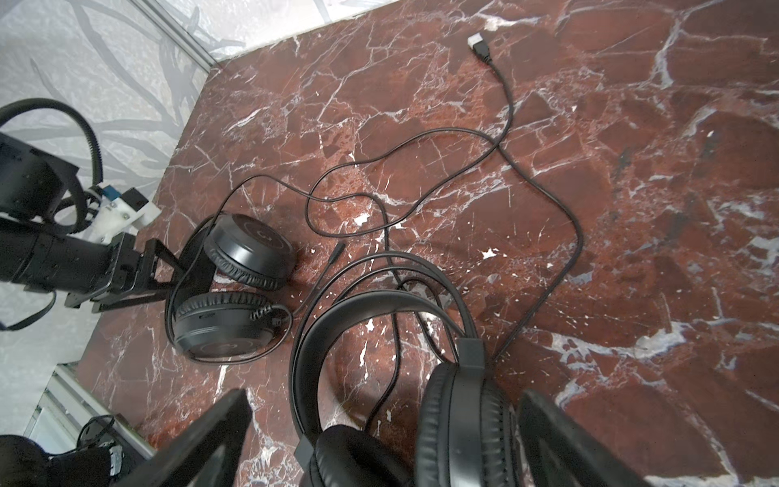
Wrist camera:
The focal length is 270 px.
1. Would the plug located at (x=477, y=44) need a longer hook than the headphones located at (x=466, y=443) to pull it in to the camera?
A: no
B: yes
B
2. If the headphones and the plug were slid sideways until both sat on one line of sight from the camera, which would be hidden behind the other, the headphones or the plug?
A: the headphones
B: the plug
B
